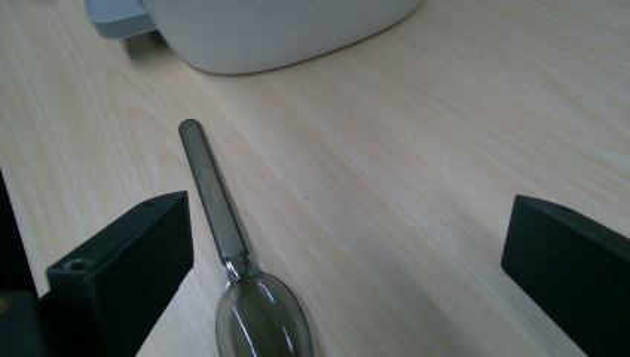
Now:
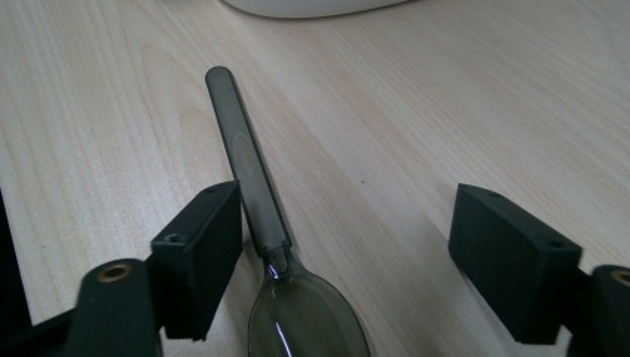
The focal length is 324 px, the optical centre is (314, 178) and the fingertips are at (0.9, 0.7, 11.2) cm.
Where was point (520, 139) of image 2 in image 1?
[433, 149]
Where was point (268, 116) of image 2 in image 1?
[230, 155]
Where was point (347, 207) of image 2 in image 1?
[294, 220]
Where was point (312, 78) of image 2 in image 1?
[265, 119]
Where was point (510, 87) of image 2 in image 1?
[425, 108]
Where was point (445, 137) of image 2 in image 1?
[371, 155]
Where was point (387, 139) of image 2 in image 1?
[325, 161]
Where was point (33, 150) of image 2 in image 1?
[45, 202]
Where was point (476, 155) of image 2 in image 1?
[397, 167]
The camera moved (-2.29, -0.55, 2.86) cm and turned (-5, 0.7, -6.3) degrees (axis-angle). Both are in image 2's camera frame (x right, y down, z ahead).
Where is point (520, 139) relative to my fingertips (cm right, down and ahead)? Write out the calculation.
Match in image 1: (433, 149)
Lens distortion: small
With the camera's turn undone = (433, 149) rotated by (5, -0.7, 6.3) degrees = (434, 134)
Parallax in x = 434 − 520 = -86 px
Pixels from centre = 434 − 314 = 120 px
Depth = (focal length × move right − pixels from centre × move ahead) / parallax = (324 × (-2.29) − 120 × 2.86) / (-86) = (-741.96 − 343.2) / (-86) = -1085.16 / (-86) = 12.6 cm
Right of the camera = (x − centre x) × depth / focal length = (520 − 314) × 12.6 / 324 = 8.0 cm
Down from the camera = (y − centre y) × depth / focal length = (139 − 178) × 12.6 / 324 = -1.5 cm
From the fingertips = (right, down, depth) − fingertips = (8.0, -1.5, 12.6) − (0.9, 0.7, 11.2) = (7.1, -2.2, 1.4) cm
If I closed now, would that point be between the fingertips? no
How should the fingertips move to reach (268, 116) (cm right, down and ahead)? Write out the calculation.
Match in image 1: (230, 155)
Lens distortion: small
With the camera's turn undone = (230, 155) rotated by (5, -0.7, 6.3) degrees = (229, 117)
Parallax in x = 229 − 268 = -39 px
Pixels from centre = 229 − 314 = -85 px
Depth = (focal length × move right − pixels from centre × move ahead) / parallax = (324 × (-2.29) − (-85) × 2.86) / (-39) = (-741.96 − (-243.1)) / (-39) = -498.86 / (-39) = 12.8 cm
Right of the camera = (x − centre x) × depth / focal length = (268 − 314) × 12.8 / 324 = -1.8 cm
Down from the camera = (y − centre y) × depth / focal length = (116 − 178) × 12.8 / 324 = -2.4 cm
From the fingertips = (right, down, depth) − fingertips = (-1.8, -2.4, 12.8) − (0.9, 0.7, 11.2) = (-2.7, -3.1, 1.6) cm
If I closed now, would that point be between the fingertips? no
